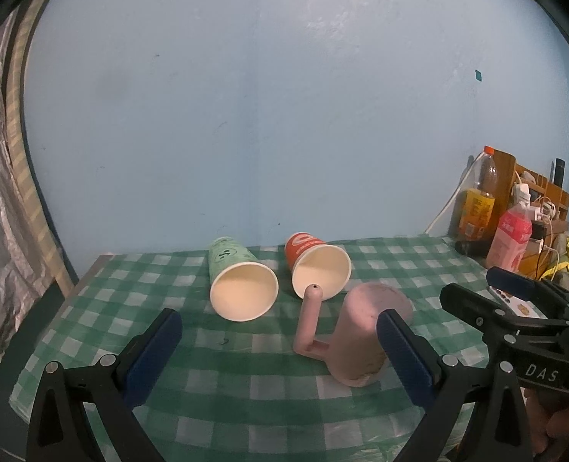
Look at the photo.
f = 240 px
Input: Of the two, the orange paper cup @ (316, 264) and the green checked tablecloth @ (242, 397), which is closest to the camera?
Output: green checked tablecloth
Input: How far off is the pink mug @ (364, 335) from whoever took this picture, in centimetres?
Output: 17.7
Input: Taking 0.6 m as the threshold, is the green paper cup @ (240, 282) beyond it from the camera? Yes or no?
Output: No
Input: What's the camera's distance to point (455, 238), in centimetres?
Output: 52.4
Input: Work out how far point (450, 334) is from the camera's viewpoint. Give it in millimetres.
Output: 257
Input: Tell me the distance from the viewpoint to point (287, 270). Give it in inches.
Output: 16.2
